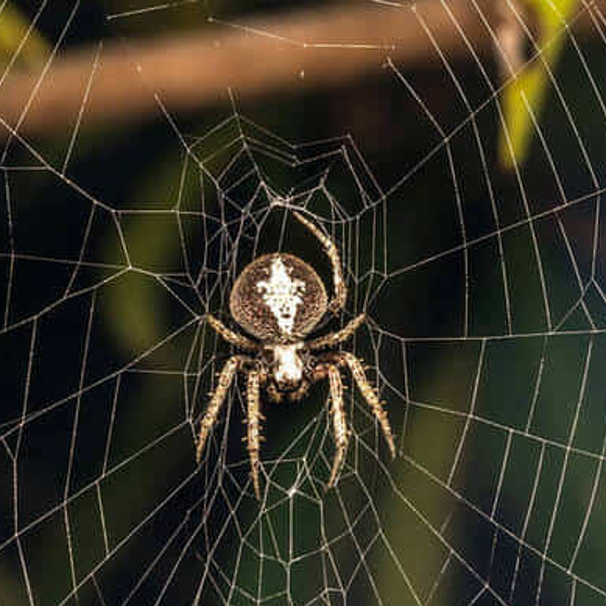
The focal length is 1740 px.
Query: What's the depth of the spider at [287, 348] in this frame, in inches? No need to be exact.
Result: It's about 7 in away.
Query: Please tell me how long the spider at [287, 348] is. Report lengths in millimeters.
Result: I'd say 28 mm.
